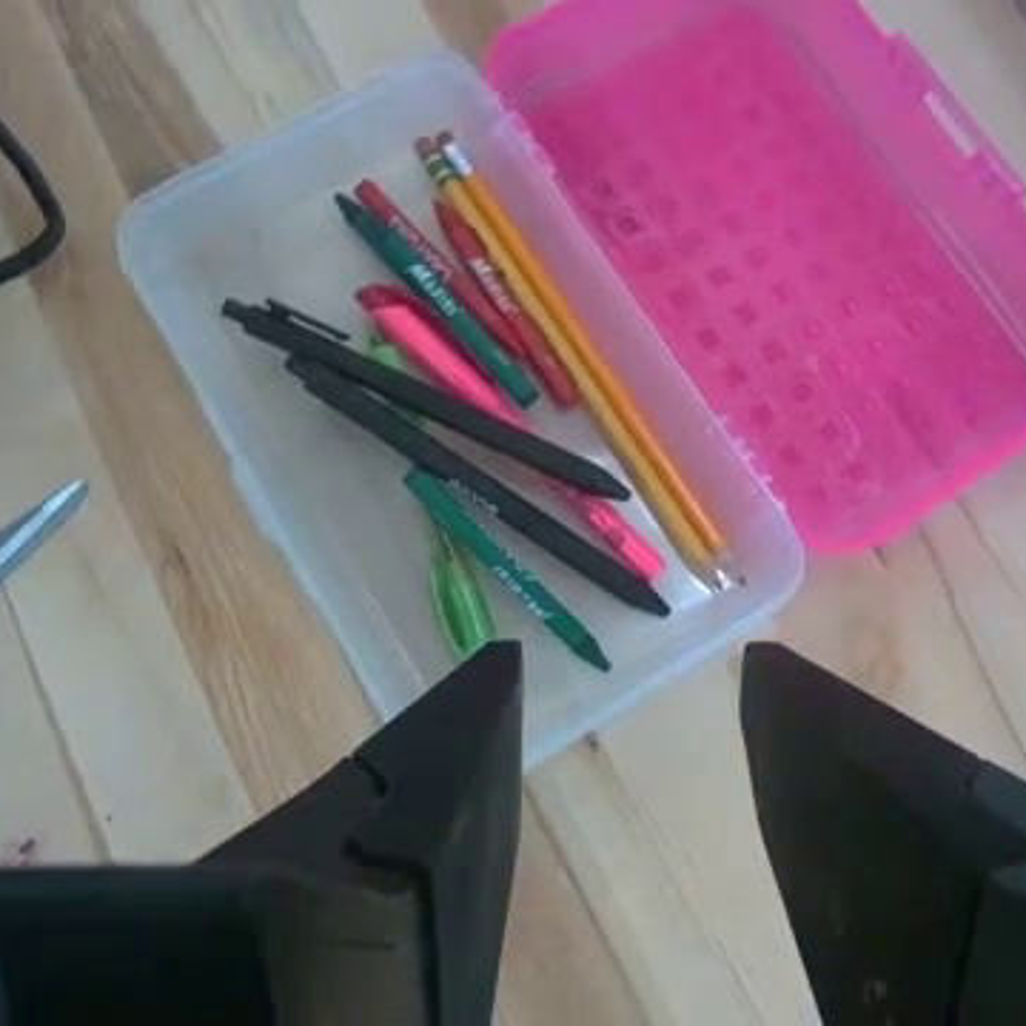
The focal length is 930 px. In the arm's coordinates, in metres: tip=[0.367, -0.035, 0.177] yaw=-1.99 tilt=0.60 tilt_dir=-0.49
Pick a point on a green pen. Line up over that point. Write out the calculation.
Green pen: at (383, 240)
Where the gripper would land: (557, 723)
Gap right in the image ≈ -0.060 m
Gap up in the image ≈ 0.162 m
Image right, in the arm's axes = (cos(yaw), sin(yaw)) = (cos(-1.99), sin(-1.99)) = (-0.407, -0.913)
Image up, in the arm's axes = (-sin(yaw), cos(yaw)) = (0.913, -0.407)
Move = gap right × image right + gap up × image up = -0.060 × (-0.407, -0.913) + 0.162 × (0.913, -0.407) = (0.172, -0.011) m
New position = tip + move = (0.367, -0.035) + (0.172, -0.011) = (0.539, -0.046) m
Distance to move = √(0.172² + (-0.011)²) = 0.172 m
Lined up already (within 0.02 m)? 0.172 ≥ 0.02, so no
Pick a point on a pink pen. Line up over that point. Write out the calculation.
Pink pen: at (383, 300)
Where the gripper would land: (557, 723)
Gap right in the image ≈ -0.059 m
Gap up in the image ≈ 0.139 m
Image right, in the arm's axes = (cos(yaw), sin(yaw)) = (cos(-1.99), sin(-1.99)) = (-0.407, -0.913)
Image up, in the arm's axes = (-sin(yaw), cos(yaw)) = (0.913, -0.407)
Move = gap right × image right + gap up × image up = -0.059 × (-0.407, -0.913) + 0.139 × (0.913, -0.407) = (0.151, -0.003) m
New position = tip + move = (0.367, -0.035) + (0.151, -0.003) = (0.518, -0.038) m
Distance to move = √(0.151² + (-0.003)²) = 0.151 m
Lined up already (within 0.02 m)? 0.151 ≥ 0.02, so no
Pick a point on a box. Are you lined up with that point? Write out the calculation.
Box: at (756, 186)
Where the gripper would land: (557, 723)
Gap right in the image ≈ 0.074 m
Gap up in the image ≈ 0.194 m
Image right, in the arm's axes = (cos(yaw), sin(yaw)) = (cos(-1.99), sin(-1.99)) = (-0.407, -0.913)
Image up, in the arm's axes = (-sin(yaw), cos(yaw)) = (0.913, -0.407)
Move = gap right × image right + gap up × image up = 0.074 × (-0.407, -0.913) + 0.194 × (0.913, -0.407) = (0.147, -0.147) m
New position = tip + move = (0.367, -0.035) + (0.147, -0.147) = (0.514, -0.182) m
Distance to move = √(0.147² + (-0.147)²) = 0.208 m
Lined up (within 0.02 m)? 0.208 ≥ 0.02, so no
